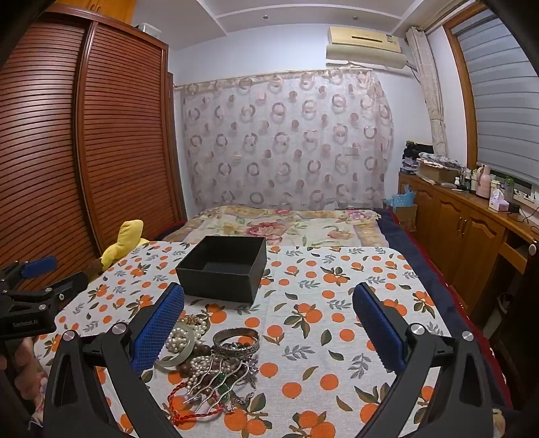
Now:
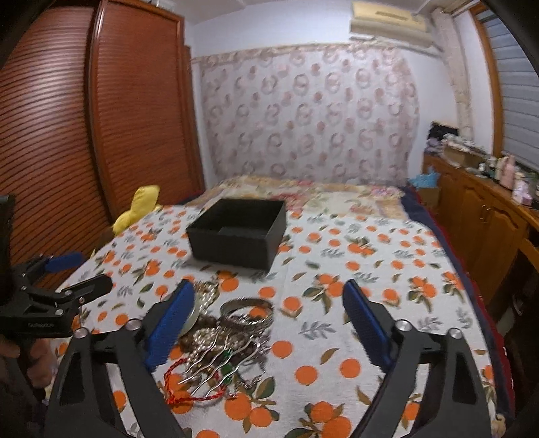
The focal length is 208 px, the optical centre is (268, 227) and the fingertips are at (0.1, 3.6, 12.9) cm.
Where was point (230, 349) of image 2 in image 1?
[224, 372]
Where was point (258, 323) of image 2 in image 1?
[247, 349]
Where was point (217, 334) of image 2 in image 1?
[211, 360]
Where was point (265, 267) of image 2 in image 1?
[249, 300]
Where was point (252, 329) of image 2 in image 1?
[241, 354]
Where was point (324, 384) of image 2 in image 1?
[308, 397]
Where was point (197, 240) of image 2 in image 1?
[186, 276]
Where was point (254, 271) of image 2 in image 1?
[239, 304]
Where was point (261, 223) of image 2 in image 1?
[243, 259]
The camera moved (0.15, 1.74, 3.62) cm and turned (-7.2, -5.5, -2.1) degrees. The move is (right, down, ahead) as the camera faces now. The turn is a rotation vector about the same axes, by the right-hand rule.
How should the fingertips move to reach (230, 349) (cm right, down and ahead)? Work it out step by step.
Match in image 1: (224, 372)
Lens distortion: too large to triangulate
Depth ≈ 17.2 cm
Right of the camera ≈ -3.6 cm
Down from the camera ≈ 11.7 cm
From the fingertips = (right, down, depth) - fingertips = (-3.6, 11.7, 17.2) - (0.1, 3.6, 12.9) = (-3.7, 8.1, 4.3) cm
If I closed now, would that point be between the fingertips? no
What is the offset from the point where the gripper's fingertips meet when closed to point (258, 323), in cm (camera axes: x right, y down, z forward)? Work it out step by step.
Match in image 1: (247, 349)
Lens distortion: too large to triangulate
Depth ≈ 18.0 cm
Right of the camera ≈ -0.9 cm
Down from the camera ≈ 9.0 cm
From the fingertips = (right, down, depth) - fingertips = (-0.9, 9.0, 18.0) - (0.1, 3.6, 12.9) = (-1.0, 5.4, 5.1) cm
If I closed now, would that point be between the fingertips? no
